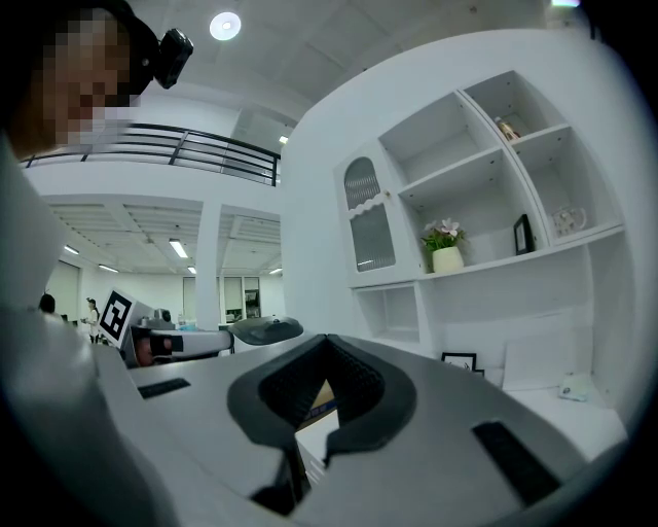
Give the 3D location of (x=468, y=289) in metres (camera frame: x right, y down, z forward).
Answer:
(0.572, 0.123, 0.511)

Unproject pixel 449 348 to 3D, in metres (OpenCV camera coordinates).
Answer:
(0.532, 0.391, 0.532)

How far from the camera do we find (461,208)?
20.45 inches

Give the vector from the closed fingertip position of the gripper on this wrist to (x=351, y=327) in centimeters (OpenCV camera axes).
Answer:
(14.7, 38.9, 85.5)

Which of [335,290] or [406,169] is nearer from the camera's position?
[406,169]

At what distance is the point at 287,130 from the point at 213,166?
2.06m

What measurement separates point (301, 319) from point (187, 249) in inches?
139.25

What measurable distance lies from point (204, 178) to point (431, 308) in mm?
2393

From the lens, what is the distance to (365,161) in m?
0.63

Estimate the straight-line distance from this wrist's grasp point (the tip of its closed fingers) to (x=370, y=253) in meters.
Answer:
0.53

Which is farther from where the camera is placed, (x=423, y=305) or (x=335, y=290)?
(x=335, y=290)

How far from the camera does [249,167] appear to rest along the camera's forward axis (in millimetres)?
2154

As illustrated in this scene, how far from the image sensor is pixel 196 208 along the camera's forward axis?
149.6 cm

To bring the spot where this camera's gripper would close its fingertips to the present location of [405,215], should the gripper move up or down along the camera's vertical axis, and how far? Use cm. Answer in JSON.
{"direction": "up", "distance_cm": 21.4}

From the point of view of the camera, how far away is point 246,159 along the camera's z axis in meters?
2.13

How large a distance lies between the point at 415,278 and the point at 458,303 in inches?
11.78

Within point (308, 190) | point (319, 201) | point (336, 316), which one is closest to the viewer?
point (336, 316)

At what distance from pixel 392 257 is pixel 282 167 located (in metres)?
2.46

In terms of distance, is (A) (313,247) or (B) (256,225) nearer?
(A) (313,247)

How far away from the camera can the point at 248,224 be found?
2323 mm

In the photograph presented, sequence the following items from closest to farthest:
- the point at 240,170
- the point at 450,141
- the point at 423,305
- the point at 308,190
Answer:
the point at 423,305 < the point at 450,141 < the point at 308,190 < the point at 240,170

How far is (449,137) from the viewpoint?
1.693 ft

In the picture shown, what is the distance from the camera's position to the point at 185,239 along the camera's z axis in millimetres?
2506

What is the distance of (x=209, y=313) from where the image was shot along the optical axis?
4.154 feet

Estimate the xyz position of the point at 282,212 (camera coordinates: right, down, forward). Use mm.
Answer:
(-643, -644, 2017)

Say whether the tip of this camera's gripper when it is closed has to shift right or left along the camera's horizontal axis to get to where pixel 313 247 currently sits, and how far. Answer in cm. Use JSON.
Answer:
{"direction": "left", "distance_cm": 13.9}

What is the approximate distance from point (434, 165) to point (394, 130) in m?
0.26
